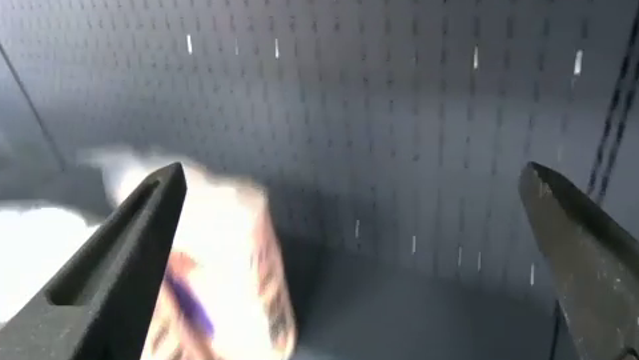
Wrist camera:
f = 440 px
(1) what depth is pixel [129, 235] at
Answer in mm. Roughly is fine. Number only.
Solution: 90
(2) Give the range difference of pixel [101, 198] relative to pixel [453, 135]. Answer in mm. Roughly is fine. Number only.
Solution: 322
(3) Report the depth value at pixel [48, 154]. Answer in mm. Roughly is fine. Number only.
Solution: 843
